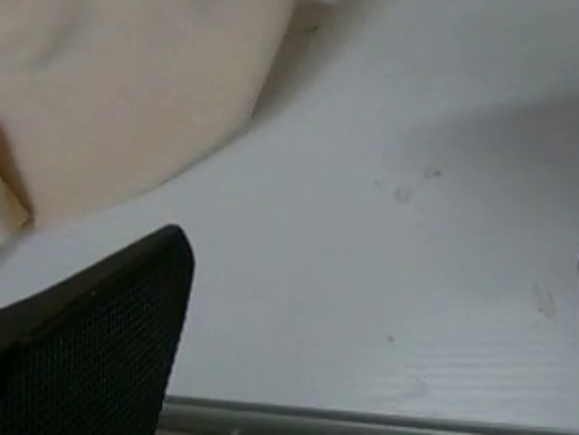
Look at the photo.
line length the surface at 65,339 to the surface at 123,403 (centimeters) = 2
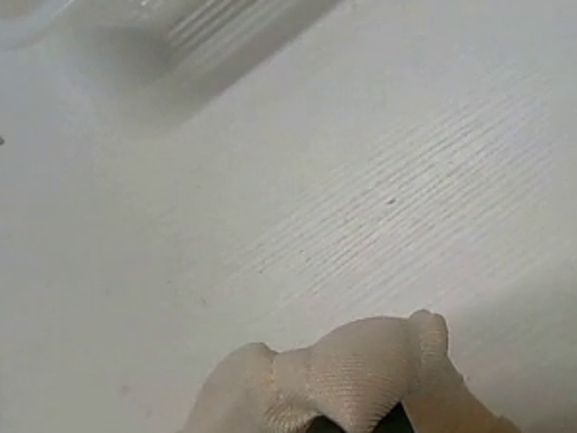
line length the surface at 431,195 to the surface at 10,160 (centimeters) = 28
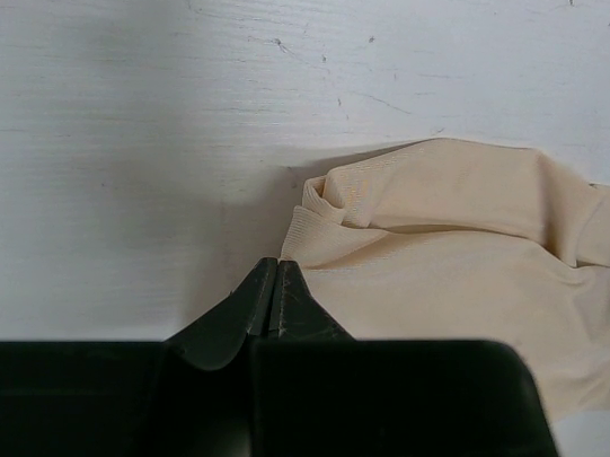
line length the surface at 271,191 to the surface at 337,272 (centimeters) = 5
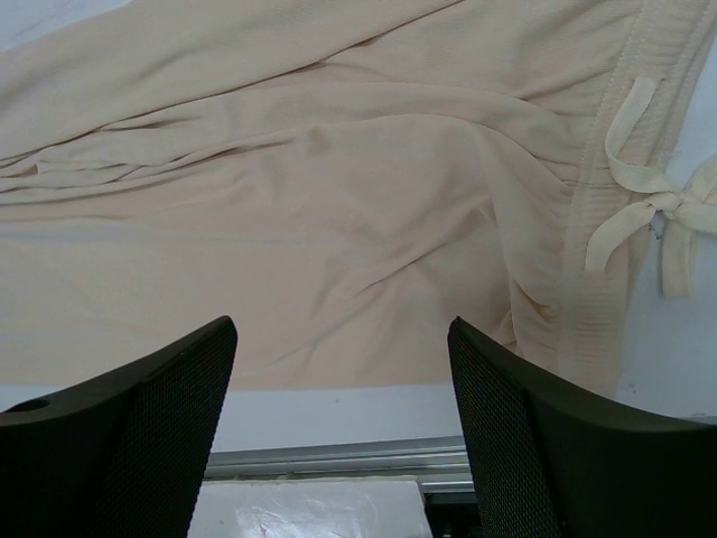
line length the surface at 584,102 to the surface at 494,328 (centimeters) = 14
